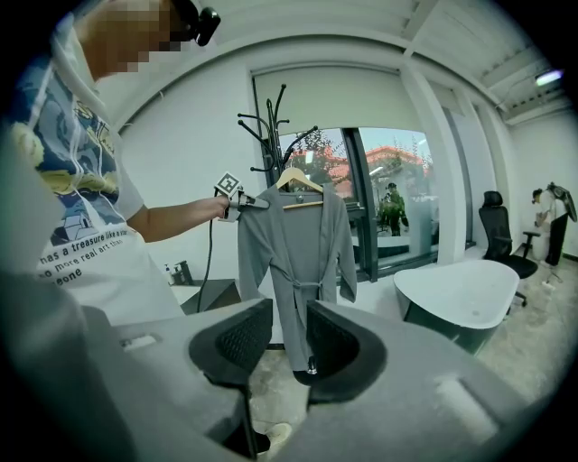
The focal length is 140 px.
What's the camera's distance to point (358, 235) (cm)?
approximately 117.2 centimeters
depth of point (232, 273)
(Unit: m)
approximately 0.867 meters
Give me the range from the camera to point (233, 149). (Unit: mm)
approximately 783 millimeters
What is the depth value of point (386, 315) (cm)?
approximately 80.6 centimeters
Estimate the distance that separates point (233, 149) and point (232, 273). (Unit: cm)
approximately 83.5 centimeters
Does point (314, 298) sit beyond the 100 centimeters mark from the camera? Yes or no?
no
